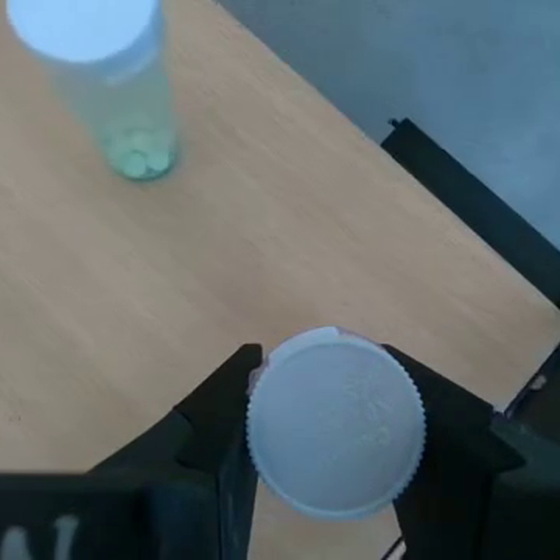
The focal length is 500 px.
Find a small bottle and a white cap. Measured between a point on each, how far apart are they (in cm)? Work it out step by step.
Small bottle: at (92, 38), depth ~ 8.5 cm
White cap: at (335, 413), depth ~ 7.3 cm
Gap across the image ~ 7.3 cm
Depth gap = 8.5 - 7.3 = 1.2 cm
Total distance = sqrt(gap across the image**2 + depth gap**2) = sqrt(7.3**2 + 1.2**2) = 7.4 cm
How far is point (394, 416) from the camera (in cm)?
7.3
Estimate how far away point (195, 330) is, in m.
0.14
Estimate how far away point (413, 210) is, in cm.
15.0
